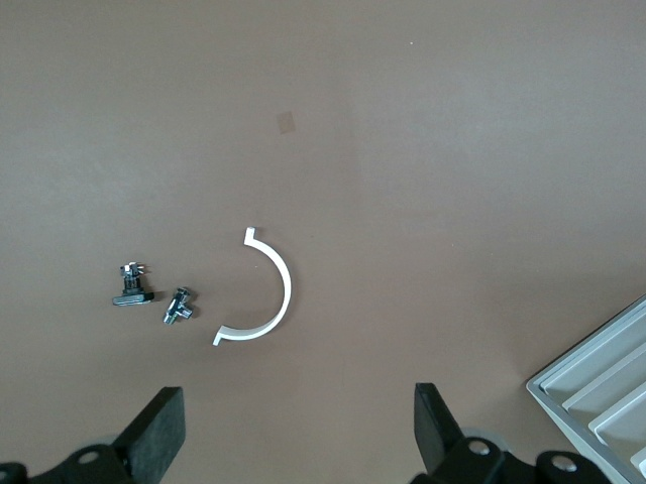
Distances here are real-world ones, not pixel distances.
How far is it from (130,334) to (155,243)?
0.16 m

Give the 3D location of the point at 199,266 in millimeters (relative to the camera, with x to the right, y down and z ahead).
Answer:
(-198, 32, 610)

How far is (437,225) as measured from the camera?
59.7 cm

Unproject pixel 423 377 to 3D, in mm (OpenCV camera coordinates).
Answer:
(158, 213, 633)

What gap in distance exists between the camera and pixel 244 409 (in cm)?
64.5

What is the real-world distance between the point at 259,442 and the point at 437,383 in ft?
1.02

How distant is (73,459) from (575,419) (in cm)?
61.1

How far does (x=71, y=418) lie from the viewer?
651 mm

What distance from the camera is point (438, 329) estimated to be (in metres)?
0.62

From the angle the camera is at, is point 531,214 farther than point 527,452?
No

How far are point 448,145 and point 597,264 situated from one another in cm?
29.9

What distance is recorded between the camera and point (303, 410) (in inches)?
25.36

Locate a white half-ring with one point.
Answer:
(287, 285)

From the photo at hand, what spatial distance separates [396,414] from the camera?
64.4cm

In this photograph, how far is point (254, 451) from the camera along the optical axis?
0.66 meters

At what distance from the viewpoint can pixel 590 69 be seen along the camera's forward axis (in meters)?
0.56

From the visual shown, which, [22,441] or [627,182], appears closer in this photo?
[627,182]
